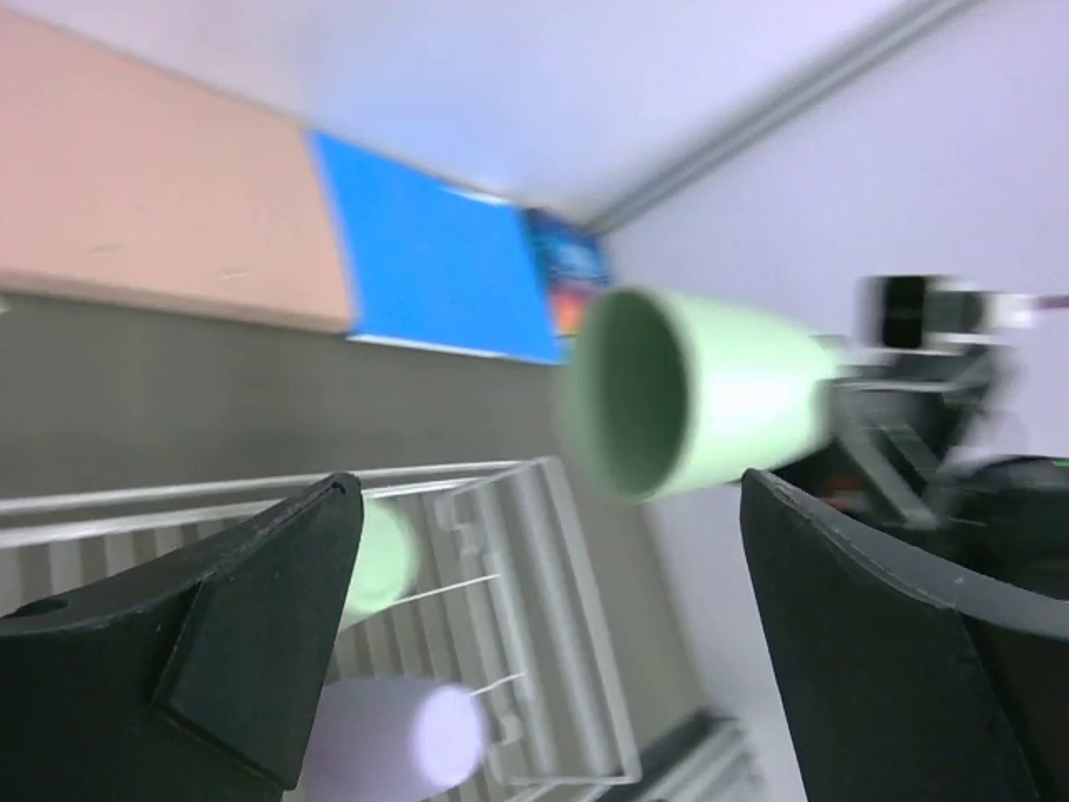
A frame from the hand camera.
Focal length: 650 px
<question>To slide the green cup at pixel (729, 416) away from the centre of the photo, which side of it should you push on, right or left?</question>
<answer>left</answer>
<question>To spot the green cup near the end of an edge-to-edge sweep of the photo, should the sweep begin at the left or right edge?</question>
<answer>left</answer>
